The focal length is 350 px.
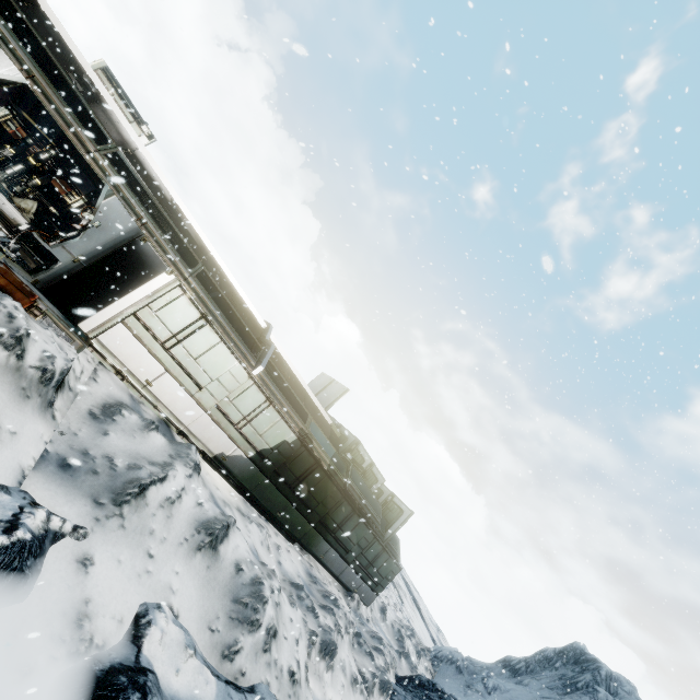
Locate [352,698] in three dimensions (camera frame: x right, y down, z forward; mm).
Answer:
(82, 10505, 10555)

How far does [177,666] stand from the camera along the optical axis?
5.32m

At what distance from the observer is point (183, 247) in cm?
1446

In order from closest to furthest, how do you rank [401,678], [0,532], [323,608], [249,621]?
[0,532] → [249,621] → [323,608] → [401,678]

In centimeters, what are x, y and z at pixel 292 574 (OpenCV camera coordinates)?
(-197, 770, 1198)

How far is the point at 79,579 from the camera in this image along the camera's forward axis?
4938 millimetres

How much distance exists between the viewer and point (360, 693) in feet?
36.1

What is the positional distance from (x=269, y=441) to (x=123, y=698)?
8.68 m

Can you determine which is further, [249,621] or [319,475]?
[319,475]

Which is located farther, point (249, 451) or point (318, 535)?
point (318, 535)

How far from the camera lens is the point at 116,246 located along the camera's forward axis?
29.4 ft

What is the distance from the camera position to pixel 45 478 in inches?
220

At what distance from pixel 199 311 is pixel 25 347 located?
4.62 meters

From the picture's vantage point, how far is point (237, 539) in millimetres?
8836

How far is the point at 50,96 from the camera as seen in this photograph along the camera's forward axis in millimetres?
8039

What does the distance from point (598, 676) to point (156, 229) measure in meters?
40.0

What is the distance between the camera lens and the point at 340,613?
484 inches

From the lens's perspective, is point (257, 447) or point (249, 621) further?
point (257, 447)

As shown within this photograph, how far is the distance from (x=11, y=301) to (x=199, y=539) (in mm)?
5825

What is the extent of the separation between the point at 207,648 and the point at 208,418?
625cm

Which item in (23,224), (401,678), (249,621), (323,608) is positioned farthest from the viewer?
(401,678)

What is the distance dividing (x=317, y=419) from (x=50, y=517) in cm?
1174

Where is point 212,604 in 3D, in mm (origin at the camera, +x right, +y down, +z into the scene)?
(-2738, 5072, 6980)
